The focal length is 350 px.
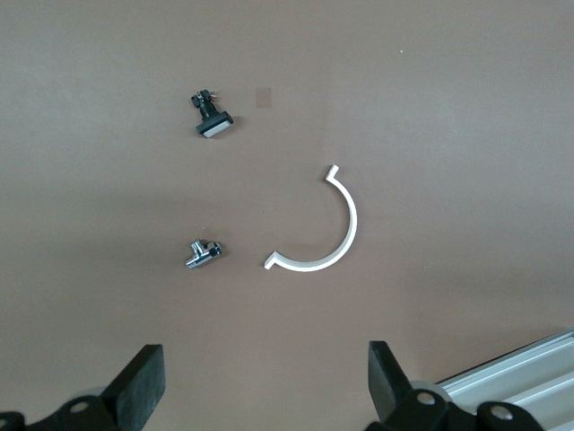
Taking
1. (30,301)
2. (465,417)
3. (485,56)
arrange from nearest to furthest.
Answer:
(465,417) → (485,56) → (30,301)

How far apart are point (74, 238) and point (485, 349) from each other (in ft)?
2.347

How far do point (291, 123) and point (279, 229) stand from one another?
166mm

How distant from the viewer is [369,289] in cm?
57.6

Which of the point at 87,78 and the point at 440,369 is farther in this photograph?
the point at 440,369

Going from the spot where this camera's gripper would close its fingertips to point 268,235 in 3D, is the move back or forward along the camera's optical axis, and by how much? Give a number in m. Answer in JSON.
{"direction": "forward", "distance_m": 0.395}

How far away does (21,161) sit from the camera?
538mm

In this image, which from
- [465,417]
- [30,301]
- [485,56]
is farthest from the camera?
[30,301]

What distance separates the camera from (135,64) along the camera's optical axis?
0.512 m

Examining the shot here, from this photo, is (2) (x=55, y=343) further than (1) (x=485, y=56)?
Yes

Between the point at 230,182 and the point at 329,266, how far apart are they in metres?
0.208

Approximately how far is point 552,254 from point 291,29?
546 millimetres

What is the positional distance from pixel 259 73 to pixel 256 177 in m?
0.154

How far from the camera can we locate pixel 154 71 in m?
0.514

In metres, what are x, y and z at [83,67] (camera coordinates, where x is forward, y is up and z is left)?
(0.513, 0.226, 0.307)

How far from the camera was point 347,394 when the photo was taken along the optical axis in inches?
24.11

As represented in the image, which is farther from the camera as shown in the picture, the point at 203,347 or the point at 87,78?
the point at 203,347

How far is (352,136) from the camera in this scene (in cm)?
53.2

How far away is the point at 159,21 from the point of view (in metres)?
0.502

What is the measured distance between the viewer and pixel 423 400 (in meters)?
0.103

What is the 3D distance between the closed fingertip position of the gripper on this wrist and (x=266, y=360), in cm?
47.3

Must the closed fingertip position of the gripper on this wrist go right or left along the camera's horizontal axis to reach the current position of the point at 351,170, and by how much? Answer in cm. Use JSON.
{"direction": "right", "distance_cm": 10.6}

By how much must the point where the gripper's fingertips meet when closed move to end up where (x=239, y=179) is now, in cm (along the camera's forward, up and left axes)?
(37.9, 12.5, 6.9)

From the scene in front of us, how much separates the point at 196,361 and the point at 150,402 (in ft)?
1.663

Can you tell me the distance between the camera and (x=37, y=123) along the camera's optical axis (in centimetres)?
52.8

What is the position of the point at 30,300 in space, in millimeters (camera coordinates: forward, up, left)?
(579, -136, 437)

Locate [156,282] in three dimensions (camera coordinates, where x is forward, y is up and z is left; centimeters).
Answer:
(57.4, -10.4, 22.1)
